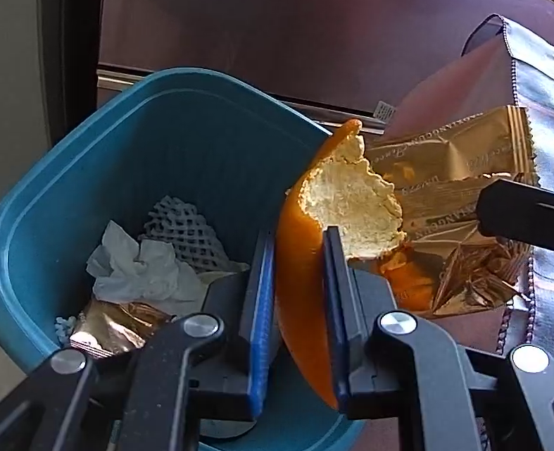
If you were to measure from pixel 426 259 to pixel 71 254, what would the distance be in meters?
0.207

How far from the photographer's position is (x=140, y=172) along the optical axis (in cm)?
28.2

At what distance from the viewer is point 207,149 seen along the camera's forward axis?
0.286 m

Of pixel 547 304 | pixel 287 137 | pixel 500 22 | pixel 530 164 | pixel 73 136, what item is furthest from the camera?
pixel 500 22

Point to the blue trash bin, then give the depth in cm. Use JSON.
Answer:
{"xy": [150, 127], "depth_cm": 25.6}

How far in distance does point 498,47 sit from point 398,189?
9.35 inches

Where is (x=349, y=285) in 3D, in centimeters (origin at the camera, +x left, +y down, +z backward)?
(-1.6, 1.3, -9.4)

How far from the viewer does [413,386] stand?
0.223 ft

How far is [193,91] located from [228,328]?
0.642ft

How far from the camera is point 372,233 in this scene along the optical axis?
0.443 ft

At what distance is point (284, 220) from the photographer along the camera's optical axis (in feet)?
0.384

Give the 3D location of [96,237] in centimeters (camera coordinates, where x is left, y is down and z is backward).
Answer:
(12.1, 1.3, -27.8)

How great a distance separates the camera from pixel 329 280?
98 millimetres

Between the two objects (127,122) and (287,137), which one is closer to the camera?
(127,122)

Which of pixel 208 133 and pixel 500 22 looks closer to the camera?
pixel 208 133

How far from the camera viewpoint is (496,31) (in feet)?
1.058

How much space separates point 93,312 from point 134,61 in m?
0.373

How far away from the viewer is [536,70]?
27.3cm
